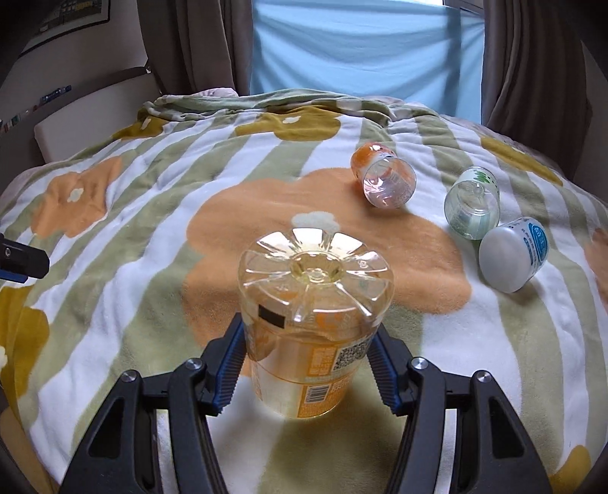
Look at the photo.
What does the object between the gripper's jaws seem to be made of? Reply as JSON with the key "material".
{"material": "clear plastic"}
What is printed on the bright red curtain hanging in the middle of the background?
The middle one is light blue, not red, and looks plain.
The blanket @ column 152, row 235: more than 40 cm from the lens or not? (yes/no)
No.
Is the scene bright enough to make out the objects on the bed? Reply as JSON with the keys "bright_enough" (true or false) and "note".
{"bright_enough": true, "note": "The objects on the bed are clearly visible, while the curtains at the back are darker."}
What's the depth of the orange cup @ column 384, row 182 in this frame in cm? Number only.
21.8
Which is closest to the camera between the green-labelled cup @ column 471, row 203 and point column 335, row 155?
green-labelled cup @ column 471, row 203
